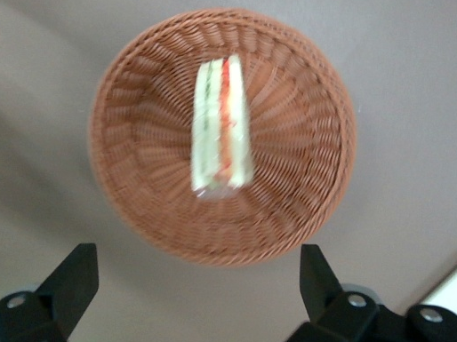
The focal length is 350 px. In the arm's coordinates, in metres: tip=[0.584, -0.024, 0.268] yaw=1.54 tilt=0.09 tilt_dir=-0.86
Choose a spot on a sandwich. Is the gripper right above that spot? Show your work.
Sandwich: at (222, 125)
Going straight down, the gripper lands at: (224, 157)
Gap right in the image: about -0.003 m
Gap up in the image: about 0.026 m
Image right, in the arm's axes = (cos(yaw), sin(yaw)) = (cos(1.54), sin(1.54)) = (0.031, 1.000)
Image up, in the arm's axes = (-sin(yaw), cos(yaw)) = (-1.000, 0.031)
Move = gap right * image right + gap up * image up = -0.003 * (0.031, 1.000) + 0.026 * (-1.000, 0.031) = (-0.026, -0.002) m
Target = tip + move = (0.584, -0.024) + (-0.026, -0.002) = (0.558, -0.026) m
Length of the move = sqrt((-0.026)^2 + (-0.002)^2) = 0.026 m
Lined up (within 0.02 m)? 0.026 >= 0.02, so no
